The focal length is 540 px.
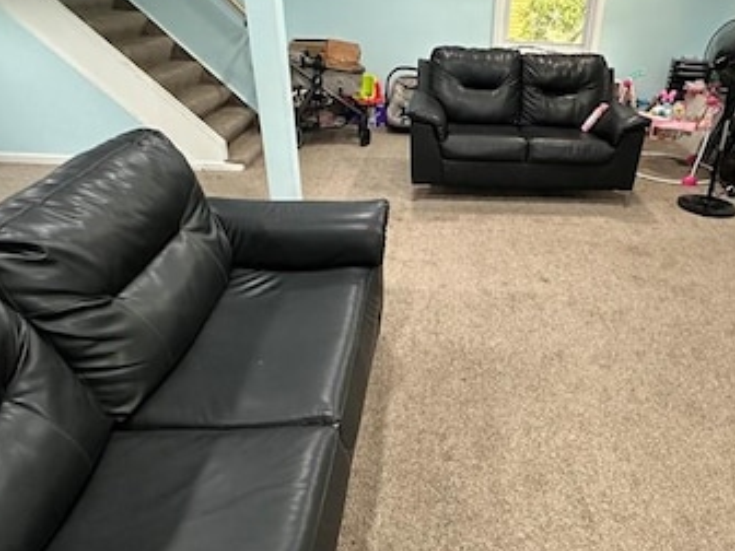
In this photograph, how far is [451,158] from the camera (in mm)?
3357

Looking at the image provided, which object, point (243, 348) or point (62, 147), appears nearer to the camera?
point (243, 348)

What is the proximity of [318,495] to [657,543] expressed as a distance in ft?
3.12

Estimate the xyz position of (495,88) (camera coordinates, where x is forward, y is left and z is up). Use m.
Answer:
(3.70, -0.94, 1.32)

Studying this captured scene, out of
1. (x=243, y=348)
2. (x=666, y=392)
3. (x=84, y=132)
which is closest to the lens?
(x=243, y=348)

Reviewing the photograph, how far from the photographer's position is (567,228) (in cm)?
307

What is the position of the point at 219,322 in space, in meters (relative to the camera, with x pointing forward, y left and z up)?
(1.66, 0.40, -0.14)

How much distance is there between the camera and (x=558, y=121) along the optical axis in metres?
3.62

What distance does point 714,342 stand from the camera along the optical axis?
2041 millimetres

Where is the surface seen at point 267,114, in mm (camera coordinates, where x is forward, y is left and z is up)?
(2831, 456, 803)

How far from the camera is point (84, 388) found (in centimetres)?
130

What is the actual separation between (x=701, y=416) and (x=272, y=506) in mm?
1485

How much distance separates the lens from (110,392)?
134 centimetres

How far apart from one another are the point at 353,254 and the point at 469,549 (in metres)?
0.96

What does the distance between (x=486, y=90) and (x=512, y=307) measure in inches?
78.4

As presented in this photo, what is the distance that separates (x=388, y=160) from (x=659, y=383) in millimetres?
2873

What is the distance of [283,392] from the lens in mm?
1345

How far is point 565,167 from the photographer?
10.7ft

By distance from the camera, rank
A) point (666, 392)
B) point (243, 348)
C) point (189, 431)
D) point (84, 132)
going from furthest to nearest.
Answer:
1. point (84, 132)
2. point (666, 392)
3. point (243, 348)
4. point (189, 431)

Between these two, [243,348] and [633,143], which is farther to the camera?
[633,143]

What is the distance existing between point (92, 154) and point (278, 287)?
0.62 metres

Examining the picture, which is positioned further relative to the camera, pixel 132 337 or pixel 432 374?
pixel 432 374

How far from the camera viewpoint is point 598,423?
1712 millimetres
